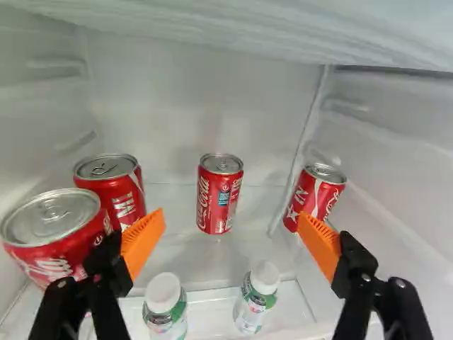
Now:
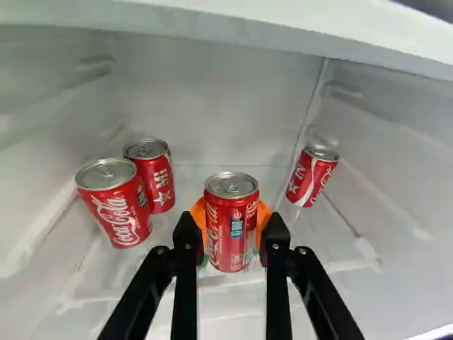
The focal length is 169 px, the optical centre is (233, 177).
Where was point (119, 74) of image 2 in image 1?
[91, 79]
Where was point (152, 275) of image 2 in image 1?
on the gripper
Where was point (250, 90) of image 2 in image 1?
[243, 102]
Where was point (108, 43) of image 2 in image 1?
[79, 44]
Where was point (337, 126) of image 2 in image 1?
[340, 143]
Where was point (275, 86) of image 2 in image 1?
[270, 98]
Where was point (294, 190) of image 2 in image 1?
[294, 217]
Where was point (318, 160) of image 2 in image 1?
[322, 182]
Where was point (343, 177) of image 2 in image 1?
[350, 201]
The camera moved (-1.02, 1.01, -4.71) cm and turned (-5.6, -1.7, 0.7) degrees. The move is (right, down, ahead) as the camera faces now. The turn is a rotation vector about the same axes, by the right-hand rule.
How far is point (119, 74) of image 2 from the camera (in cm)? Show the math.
In image 1: (91, 79)
Lens distortion: small
Without the rotation = (91, 79) rotated by (5.6, 1.7, -0.7) degrees = (89, 60)
Disparity in x = 89 - 119 = -30 px
Pixels from centre = 89 - 233 = -144 px
Depth = (focal length * move right - pixels from centre * move ahead) / disparity = (169 * (-1.02) - (-144) * (-4.71)) / (-30) = (-172.38 - 678.24) / (-30) = -850.62 / (-30) = 28.4 cm
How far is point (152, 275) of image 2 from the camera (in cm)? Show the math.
In image 1: it moves with the camera, so can't triangulate
Depth ~ 10.4 cm
